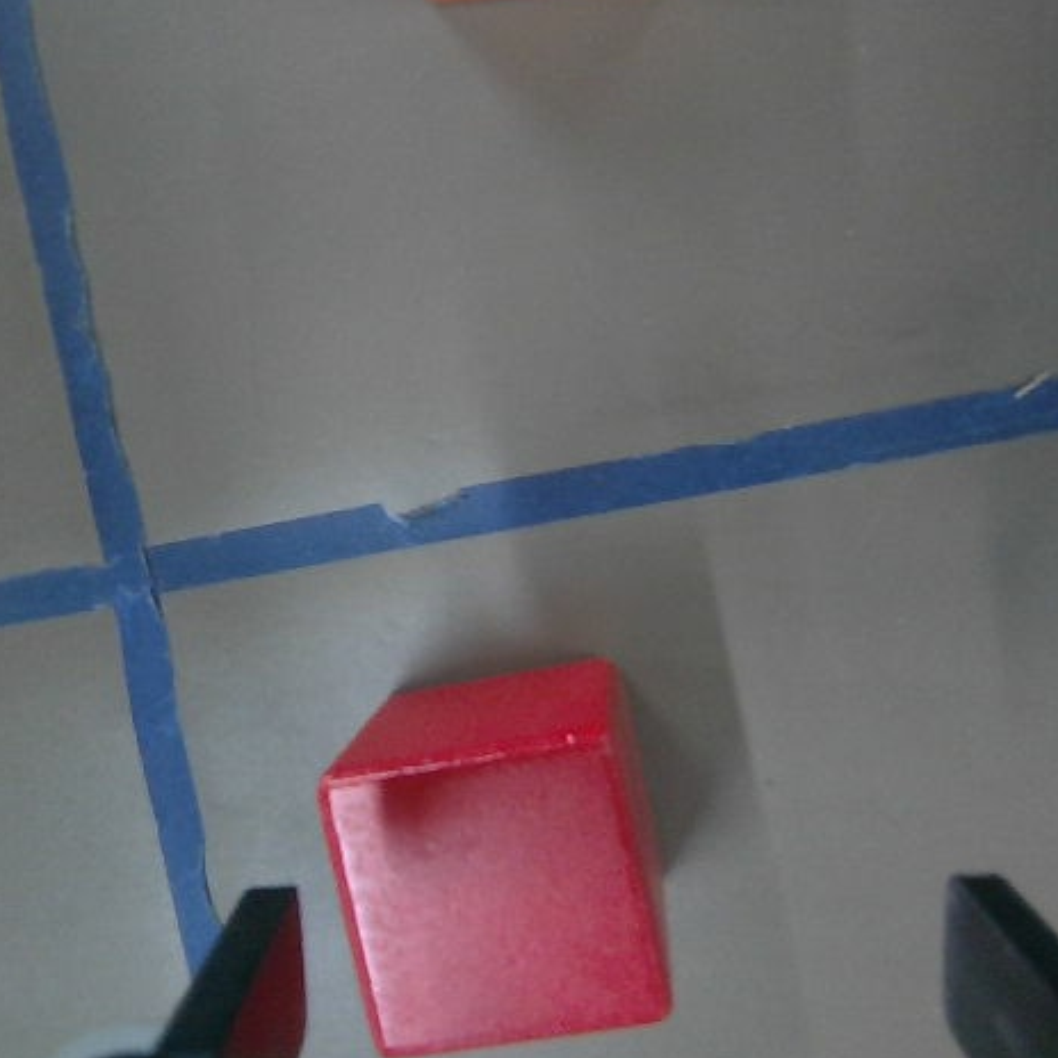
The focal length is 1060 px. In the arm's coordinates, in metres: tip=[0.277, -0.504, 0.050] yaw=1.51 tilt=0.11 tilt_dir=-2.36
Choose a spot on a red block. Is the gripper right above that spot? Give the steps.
Red block: pixel (484, 812)
Going straight down, the gripper lands at: (616, 885)
Offset right in the picture ≈ -0.021 m
Offset up in the picture ≈ 0.012 m
Picture right, in the arm's axes = (cos(yaw), sin(yaw)) = (cos(1.51), sin(1.51)) = (0.061, 0.998)
Picture up, in the arm's axes = (-sin(yaw), cos(yaw)) = (-0.998, 0.061)
Move = offset right × picture right + offset up × picture up = -0.021 × (0.061, 0.998) + 0.012 × (-0.998, 0.061) = (-0.013, -0.020) m
Goal = tip + move = (0.277, -0.504) + (-0.013, -0.020) = (0.264, -0.524) m
Distance to move = √((-0.013)² + (-0.020)²) = 0.024 m
Lined up (within 0.02 m)? 0.024 ≥ 0.02, so no
